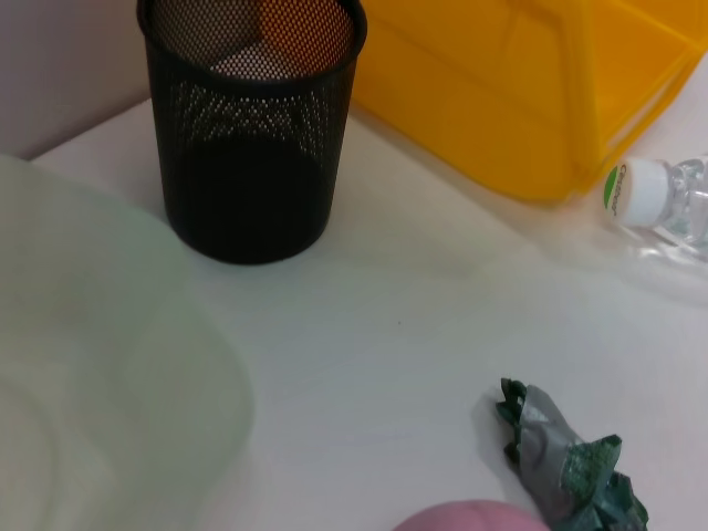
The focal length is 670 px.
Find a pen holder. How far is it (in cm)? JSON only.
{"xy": [252, 144], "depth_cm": 25.6}
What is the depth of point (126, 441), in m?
0.254
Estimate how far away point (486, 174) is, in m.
0.347
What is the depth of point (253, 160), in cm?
26.4
